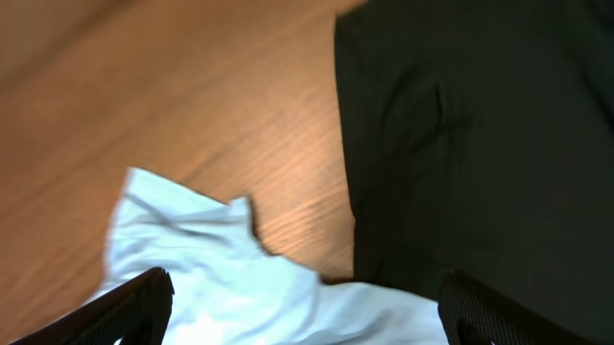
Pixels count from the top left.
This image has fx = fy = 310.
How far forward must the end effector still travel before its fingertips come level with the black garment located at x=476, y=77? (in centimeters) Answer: 34.8 centimeters
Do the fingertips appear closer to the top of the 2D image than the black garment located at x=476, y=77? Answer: no
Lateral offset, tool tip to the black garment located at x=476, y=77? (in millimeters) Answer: right by 222 millimeters
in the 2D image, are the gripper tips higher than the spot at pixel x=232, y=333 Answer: yes
